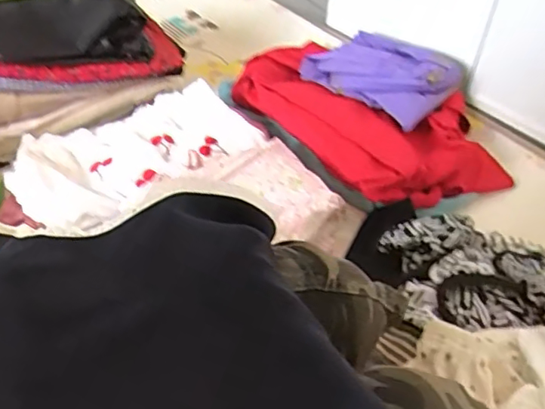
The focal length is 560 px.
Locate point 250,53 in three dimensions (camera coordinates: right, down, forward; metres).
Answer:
(-0.051, -0.346, 1.281)

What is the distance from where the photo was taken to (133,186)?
0.915m

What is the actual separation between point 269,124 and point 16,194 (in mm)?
471

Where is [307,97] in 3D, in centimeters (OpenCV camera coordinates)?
(7.0, -21.2, 110.5)

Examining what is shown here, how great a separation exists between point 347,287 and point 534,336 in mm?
283

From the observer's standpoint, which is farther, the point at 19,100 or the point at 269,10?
the point at 269,10

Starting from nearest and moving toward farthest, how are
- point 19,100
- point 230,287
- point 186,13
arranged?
point 230,287 < point 19,100 < point 186,13

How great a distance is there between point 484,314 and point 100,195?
57.6 cm

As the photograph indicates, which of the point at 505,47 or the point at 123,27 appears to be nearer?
the point at 505,47

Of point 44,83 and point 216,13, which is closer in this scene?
point 44,83

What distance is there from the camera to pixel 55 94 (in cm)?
103.4

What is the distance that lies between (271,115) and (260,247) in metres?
0.717

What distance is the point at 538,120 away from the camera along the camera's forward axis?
1.152 meters

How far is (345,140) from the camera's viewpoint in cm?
100.0

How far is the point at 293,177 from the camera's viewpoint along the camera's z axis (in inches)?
36.09

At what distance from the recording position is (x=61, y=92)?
1.038 m

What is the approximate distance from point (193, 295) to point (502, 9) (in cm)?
72.9

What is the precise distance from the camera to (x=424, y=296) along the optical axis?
66.7 centimetres

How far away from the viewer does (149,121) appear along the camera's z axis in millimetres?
1049

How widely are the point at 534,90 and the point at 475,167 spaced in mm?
226

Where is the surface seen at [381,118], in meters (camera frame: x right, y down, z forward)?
(0.201, -0.159, 1.027)

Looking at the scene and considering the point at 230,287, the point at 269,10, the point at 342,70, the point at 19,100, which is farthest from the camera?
the point at 269,10

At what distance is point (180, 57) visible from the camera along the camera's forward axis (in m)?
1.136
